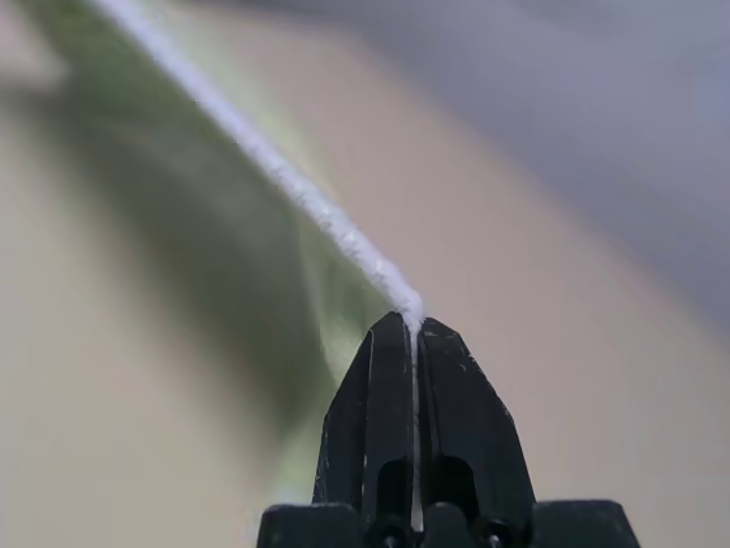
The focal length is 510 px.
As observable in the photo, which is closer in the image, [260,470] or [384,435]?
[384,435]

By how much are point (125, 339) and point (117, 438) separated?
0.057 meters

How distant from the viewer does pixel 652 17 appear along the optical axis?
0.629 meters

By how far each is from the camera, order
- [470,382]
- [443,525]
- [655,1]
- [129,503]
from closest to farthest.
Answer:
[443,525] → [470,382] → [129,503] → [655,1]

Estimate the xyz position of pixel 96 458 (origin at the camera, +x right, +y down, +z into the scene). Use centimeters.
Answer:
(-12.0, 8.3, 22.5)

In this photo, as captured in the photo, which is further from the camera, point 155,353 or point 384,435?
point 155,353

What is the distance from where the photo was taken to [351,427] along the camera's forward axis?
8.8 cm

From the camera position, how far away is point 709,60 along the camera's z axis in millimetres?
612

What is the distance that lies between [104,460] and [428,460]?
198mm

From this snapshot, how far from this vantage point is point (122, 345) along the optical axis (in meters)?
0.270

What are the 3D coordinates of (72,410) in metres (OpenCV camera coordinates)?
(-0.134, 0.063, 0.230)

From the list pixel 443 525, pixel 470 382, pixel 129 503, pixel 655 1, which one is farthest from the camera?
pixel 655 1

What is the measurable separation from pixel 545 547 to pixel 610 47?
73.7 cm

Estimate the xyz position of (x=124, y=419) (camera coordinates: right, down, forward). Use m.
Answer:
(-0.116, 0.070, 0.243)

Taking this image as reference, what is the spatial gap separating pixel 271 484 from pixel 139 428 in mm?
71

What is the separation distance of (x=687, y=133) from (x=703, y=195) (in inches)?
3.17

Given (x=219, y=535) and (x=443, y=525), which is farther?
(x=219, y=535)

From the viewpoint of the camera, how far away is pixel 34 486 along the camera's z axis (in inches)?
7.96

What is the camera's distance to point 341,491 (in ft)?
0.251

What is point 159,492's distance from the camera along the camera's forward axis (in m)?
0.231

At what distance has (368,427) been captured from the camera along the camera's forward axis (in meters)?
0.086

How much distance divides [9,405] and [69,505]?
5.0 centimetres

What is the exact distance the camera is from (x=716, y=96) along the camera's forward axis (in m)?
0.618
